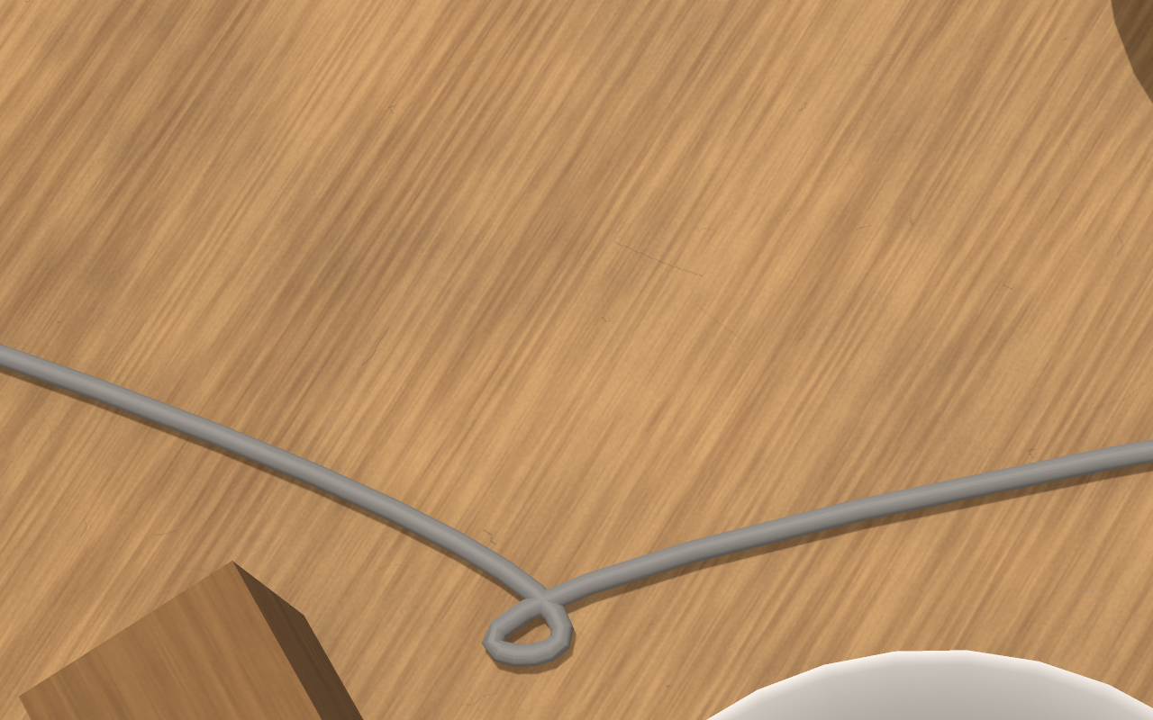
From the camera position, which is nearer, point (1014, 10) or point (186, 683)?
point (186, 683)

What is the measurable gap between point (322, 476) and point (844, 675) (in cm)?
12.6

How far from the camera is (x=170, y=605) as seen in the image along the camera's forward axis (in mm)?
565

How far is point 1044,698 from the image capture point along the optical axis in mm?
561

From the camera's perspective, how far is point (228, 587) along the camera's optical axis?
1.849 ft

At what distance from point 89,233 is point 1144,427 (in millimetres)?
244

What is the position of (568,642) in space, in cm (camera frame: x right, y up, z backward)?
(-0.2, -6.0, -59.6)

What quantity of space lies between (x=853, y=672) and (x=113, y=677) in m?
0.149

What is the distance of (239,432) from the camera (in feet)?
2.051

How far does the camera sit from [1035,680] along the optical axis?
56.1 centimetres

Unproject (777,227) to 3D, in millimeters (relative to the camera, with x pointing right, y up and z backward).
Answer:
(44, 29, -619)

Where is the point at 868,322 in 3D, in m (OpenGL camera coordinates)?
(0.063, 0.008, -0.608)

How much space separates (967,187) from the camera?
61.3cm

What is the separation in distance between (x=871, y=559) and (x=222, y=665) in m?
0.138

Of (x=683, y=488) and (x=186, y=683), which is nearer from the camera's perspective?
(x=186, y=683)

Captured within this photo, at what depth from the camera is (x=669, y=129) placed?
63.1 centimetres

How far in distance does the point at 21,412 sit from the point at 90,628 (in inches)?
2.15

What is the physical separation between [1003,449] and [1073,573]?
0.100 ft

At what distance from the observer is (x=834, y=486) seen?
0.598 meters

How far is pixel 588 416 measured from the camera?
0.614 metres
